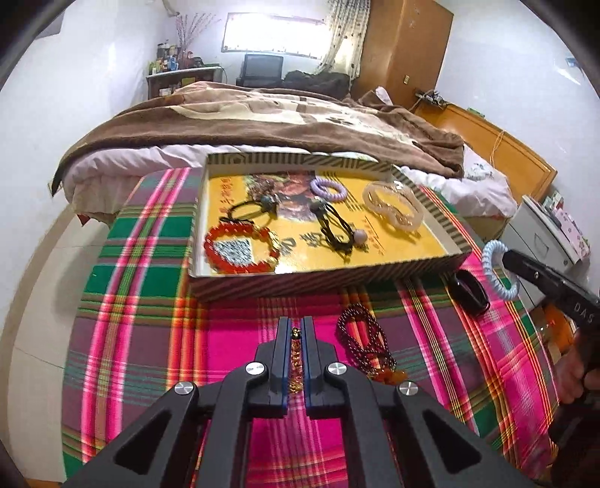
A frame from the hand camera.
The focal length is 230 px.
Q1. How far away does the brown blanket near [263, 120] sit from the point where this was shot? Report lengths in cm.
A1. around 70.6 centimeters

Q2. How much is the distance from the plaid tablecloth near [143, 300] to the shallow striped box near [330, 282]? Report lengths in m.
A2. around 0.163 meters

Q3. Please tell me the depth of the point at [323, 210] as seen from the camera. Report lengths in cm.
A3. around 27.6 centimeters

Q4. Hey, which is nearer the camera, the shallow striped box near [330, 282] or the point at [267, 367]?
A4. the point at [267, 367]

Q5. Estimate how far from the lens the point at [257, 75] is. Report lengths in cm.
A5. around 183.0 centimeters

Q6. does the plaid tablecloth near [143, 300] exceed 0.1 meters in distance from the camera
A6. yes

